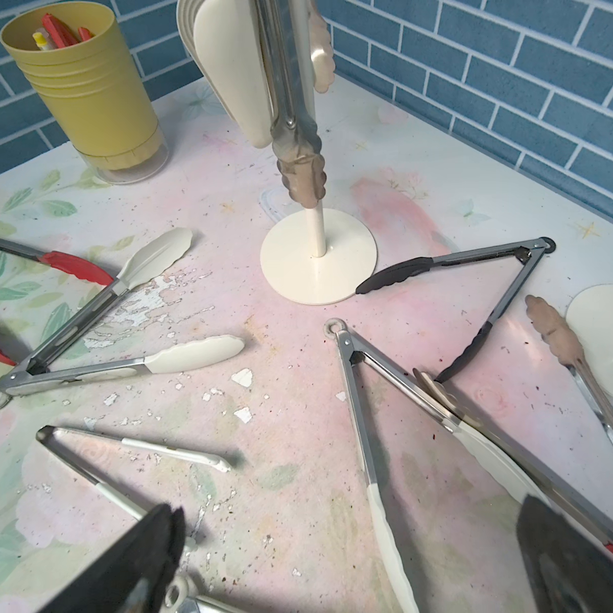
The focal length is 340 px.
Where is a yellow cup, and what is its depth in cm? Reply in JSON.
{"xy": [85, 81], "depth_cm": 37.8}
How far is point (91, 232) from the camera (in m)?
0.445
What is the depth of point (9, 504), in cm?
29.3
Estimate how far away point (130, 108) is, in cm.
42.5
